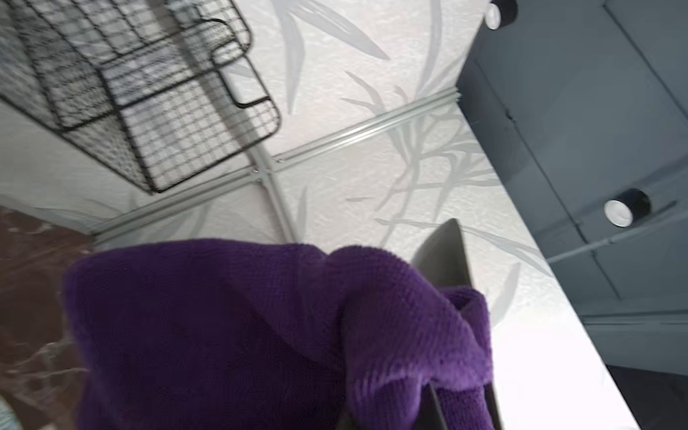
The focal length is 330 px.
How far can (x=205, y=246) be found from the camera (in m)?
0.097

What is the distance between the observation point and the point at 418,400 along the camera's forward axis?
69 mm

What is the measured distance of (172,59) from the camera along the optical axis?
52.6cm

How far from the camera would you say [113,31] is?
1.370 ft

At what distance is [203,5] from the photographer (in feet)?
1.511

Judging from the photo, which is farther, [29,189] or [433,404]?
[29,189]

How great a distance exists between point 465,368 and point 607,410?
3.100 ft

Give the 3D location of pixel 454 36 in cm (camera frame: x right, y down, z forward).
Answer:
(25.0, -37.6, 70.8)

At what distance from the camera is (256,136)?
73.2cm

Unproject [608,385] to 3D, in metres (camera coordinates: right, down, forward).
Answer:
(0.627, 0.379, 0.711)

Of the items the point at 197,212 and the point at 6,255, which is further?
the point at 197,212

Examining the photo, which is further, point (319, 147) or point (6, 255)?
point (319, 147)

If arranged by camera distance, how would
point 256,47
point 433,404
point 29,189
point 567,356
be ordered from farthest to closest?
1. point 567,356
2. point 29,189
3. point 256,47
4. point 433,404

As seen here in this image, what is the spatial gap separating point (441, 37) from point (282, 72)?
0.354 metres

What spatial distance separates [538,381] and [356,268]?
860mm

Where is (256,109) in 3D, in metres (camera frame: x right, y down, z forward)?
(-0.169, -0.199, 0.689)

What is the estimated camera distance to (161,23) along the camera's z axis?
43.7 centimetres

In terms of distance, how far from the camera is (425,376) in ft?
0.227

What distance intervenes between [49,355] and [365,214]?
1.965ft

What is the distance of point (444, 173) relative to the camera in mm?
867

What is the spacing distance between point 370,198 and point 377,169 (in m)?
0.079

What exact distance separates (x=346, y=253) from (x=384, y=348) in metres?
0.023

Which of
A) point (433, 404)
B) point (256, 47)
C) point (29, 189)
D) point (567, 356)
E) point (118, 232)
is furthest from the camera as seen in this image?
point (118, 232)
